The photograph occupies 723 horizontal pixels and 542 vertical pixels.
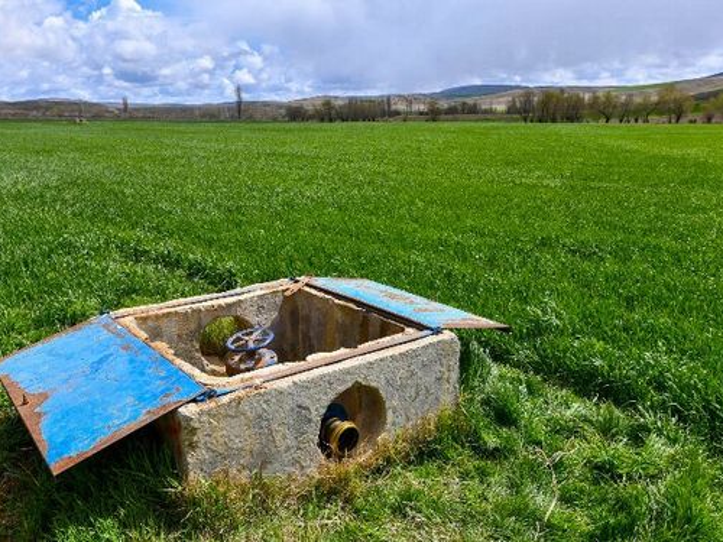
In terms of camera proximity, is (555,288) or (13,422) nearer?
(13,422)

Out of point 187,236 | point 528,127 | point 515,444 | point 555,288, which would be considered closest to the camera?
point 515,444

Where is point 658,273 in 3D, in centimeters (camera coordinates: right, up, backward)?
(380, -4, -877)

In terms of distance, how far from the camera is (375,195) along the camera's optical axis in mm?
16608

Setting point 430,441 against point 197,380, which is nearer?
point 197,380

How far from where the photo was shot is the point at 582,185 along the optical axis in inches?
757

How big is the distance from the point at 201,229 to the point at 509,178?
452 inches

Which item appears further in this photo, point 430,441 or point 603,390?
point 603,390

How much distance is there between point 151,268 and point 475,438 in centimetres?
618

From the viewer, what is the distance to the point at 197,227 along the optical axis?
1248cm

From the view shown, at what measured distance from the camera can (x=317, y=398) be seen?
4.08 m

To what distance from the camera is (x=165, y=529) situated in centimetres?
373

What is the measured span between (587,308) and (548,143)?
33.7 metres

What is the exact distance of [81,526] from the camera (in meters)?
3.70

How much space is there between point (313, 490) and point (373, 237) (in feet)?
24.4

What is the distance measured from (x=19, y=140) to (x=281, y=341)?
49234 mm

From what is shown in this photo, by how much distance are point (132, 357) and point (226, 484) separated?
1.06 meters

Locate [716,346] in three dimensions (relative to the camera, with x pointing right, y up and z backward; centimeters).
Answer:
(312, -66, -604)

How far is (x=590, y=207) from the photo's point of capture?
48.8ft

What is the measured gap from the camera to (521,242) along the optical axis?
35.9 feet

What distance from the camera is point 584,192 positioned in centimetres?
1758

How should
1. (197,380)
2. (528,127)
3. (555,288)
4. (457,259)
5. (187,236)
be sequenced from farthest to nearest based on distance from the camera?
1. (528,127)
2. (187,236)
3. (457,259)
4. (555,288)
5. (197,380)

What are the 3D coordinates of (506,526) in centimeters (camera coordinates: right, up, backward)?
(82, -145, -385)
